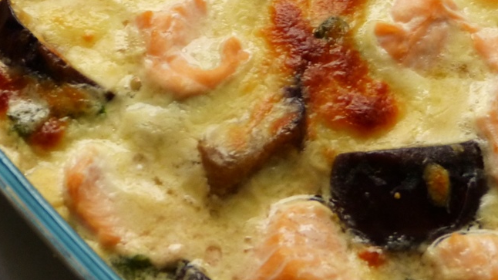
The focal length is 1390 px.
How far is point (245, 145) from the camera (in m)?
0.436
